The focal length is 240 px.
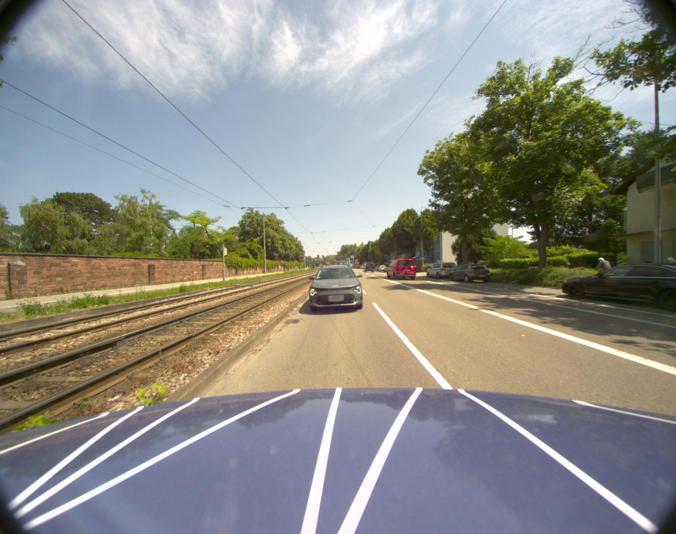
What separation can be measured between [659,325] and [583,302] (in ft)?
13.5

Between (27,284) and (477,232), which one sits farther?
(477,232)

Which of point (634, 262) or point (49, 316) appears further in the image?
point (634, 262)

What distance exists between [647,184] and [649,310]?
43.3 ft

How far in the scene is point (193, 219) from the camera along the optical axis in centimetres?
5014

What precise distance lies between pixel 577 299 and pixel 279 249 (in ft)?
192

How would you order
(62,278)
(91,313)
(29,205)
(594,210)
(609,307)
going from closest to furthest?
(91,313), (609,307), (62,278), (594,210), (29,205)

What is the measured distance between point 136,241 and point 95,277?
2674 cm

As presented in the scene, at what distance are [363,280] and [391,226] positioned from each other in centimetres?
4453

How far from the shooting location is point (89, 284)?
1359 centimetres

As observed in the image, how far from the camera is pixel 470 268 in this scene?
18.4 metres

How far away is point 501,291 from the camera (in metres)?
13.8

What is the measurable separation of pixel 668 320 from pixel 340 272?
987 centimetres

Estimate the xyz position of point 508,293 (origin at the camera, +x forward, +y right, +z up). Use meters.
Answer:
(12.59, 8.96, -1.29)

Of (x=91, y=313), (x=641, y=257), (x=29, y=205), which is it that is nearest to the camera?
(x=91, y=313)

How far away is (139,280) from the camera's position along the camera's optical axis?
1686 cm

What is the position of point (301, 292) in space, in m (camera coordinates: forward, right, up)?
(15.08, -2.38, -1.43)

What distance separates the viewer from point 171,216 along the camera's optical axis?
69343 mm

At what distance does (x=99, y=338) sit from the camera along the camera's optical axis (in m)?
5.97

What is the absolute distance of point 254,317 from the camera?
7.93 m

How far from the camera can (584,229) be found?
29209mm

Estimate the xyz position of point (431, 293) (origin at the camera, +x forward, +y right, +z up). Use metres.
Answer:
(12.42, 4.82, -1.24)
